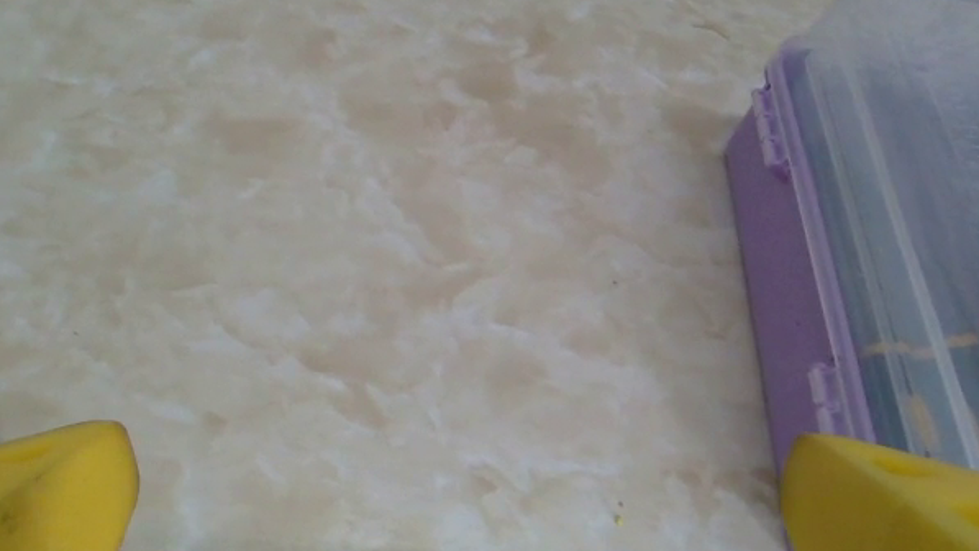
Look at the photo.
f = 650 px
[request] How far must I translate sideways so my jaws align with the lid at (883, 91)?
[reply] Right 21.2 centimetres.
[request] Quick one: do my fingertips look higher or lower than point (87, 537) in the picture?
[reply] Higher.
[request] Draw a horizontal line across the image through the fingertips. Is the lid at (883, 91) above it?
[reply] Yes.
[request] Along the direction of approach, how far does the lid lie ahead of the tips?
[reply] Approximately 25.0 centimetres.
